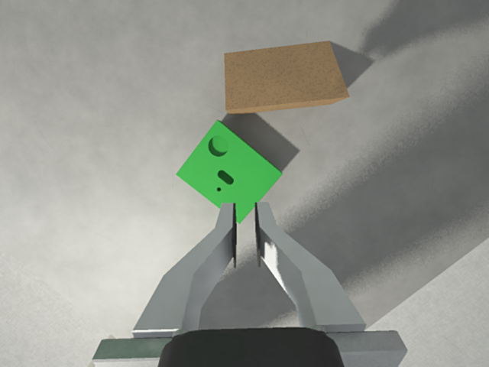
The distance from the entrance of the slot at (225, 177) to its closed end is 1.0 cm.
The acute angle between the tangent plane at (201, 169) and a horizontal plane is 0°.
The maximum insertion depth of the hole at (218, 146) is 0.6 cm.
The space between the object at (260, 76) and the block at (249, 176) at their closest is 1.3 cm.
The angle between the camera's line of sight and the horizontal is 78°.
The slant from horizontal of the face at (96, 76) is 0°.
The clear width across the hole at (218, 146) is 2.3 cm.
